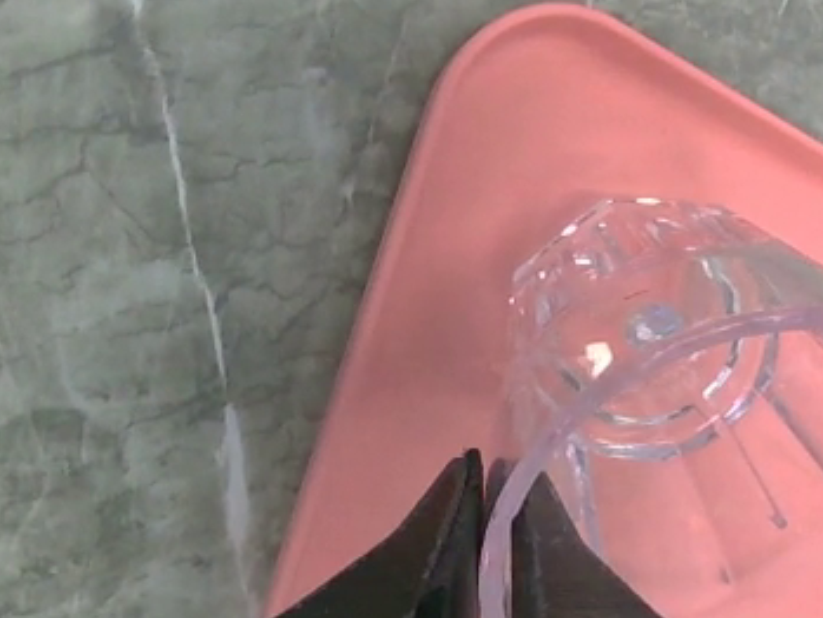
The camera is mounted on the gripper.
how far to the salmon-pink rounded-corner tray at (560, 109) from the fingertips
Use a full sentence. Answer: From the end effector fingertips to the salmon-pink rounded-corner tray it is 10.4 cm.
